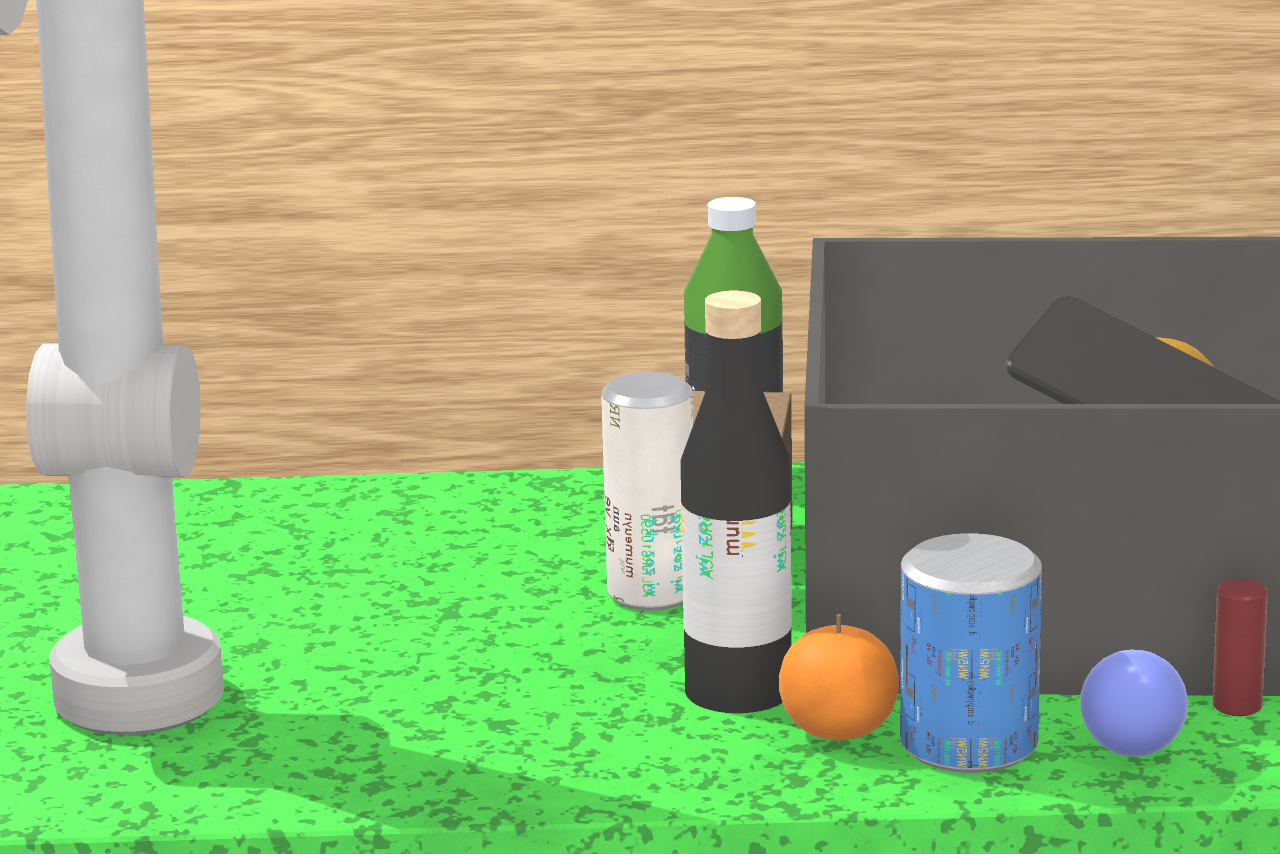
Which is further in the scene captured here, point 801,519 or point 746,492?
point 801,519

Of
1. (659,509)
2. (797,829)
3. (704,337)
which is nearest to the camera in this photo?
(797,829)

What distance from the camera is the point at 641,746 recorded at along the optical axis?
5.995 feet

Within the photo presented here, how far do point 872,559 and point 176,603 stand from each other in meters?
0.385

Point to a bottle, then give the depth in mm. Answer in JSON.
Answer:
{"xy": [735, 523], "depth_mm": 1822}

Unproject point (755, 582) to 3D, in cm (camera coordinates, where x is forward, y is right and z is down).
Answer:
(183.6, 6.3, 8.5)

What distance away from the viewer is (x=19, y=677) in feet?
6.327

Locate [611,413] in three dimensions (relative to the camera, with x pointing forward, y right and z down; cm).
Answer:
(195.6, -1.7, -0.8)

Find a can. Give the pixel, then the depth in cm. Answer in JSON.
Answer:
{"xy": [644, 487], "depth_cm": 196.2}

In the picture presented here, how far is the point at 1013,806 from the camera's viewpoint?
1752 millimetres

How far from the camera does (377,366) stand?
98.54 inches

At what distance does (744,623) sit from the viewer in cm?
184.3

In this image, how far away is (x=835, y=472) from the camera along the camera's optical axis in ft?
6.023

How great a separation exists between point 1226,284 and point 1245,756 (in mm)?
394

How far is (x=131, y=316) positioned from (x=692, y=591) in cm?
33.9

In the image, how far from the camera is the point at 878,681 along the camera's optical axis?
5.909ft

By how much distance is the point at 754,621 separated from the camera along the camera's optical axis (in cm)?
184.4

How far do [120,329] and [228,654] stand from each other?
0.802 feet
